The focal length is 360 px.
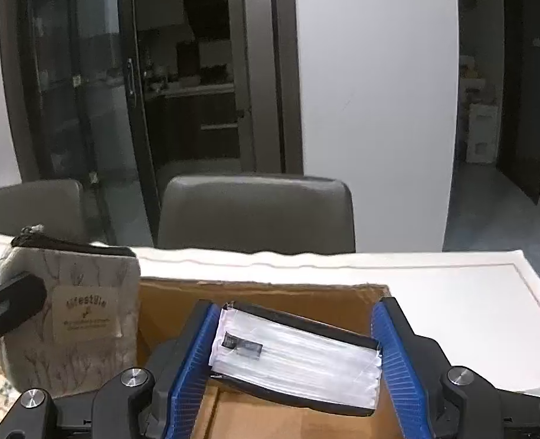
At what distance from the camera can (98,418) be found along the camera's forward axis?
6.5 centimetres

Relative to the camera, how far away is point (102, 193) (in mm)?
1766

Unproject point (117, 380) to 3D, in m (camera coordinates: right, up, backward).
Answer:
(-0.038, -0.039, -0.078)

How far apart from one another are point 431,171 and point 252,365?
1352mm

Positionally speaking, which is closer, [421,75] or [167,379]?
[167,379]

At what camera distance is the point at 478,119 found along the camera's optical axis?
2849 millimetres

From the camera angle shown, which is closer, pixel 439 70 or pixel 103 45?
pixel 439 70

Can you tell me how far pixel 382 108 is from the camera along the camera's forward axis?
122.0 centimetres

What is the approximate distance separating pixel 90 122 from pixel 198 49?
6.798 ft

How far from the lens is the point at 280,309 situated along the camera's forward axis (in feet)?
0.915

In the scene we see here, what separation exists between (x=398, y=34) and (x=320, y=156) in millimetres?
538

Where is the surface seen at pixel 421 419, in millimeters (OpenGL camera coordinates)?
(33, -45, -67)

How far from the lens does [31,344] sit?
0.134 meters

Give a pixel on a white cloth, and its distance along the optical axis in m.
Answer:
[468,293], 0.453 m

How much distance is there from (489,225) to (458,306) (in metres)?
1.957

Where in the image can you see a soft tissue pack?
[303,360]

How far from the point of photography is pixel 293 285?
27.6 centimetres

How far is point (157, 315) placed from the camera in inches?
12.13

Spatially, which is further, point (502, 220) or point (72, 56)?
point (502, 220)
